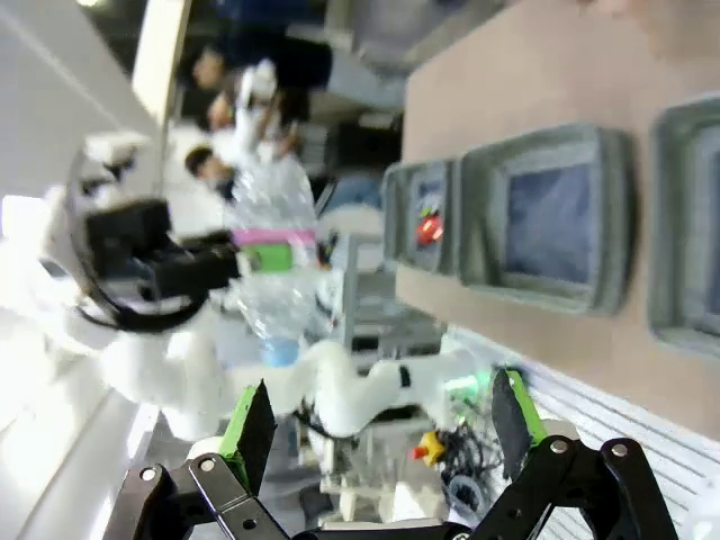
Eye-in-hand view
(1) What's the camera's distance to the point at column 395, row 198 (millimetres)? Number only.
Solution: 986
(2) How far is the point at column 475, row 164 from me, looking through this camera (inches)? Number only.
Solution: 25.0
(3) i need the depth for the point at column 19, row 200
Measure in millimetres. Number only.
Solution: 1794
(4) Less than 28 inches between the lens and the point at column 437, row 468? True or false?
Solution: false
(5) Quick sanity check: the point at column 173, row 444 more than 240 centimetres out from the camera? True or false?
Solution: true
